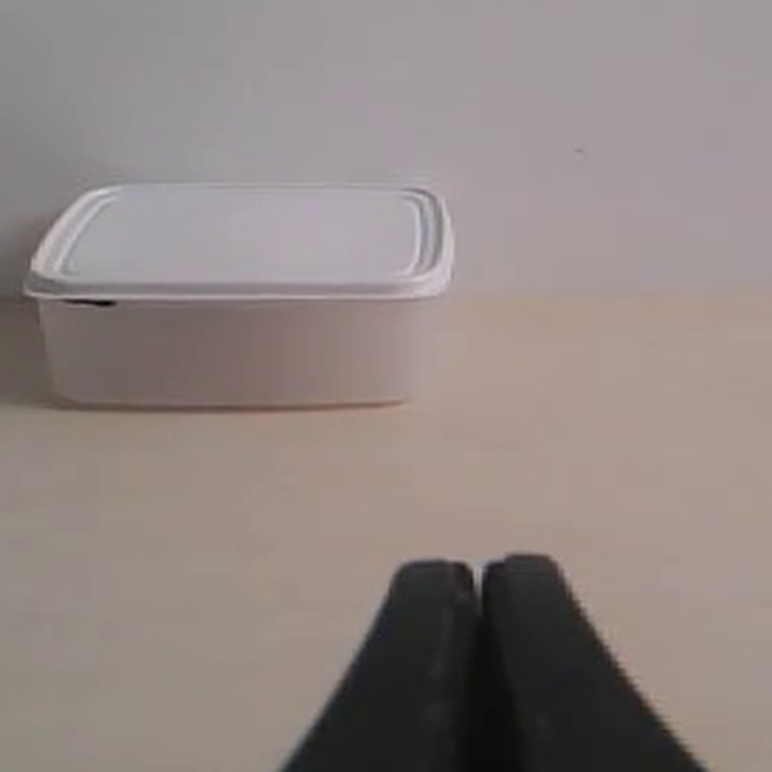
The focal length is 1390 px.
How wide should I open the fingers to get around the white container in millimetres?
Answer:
~172mm
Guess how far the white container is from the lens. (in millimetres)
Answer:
~592mm
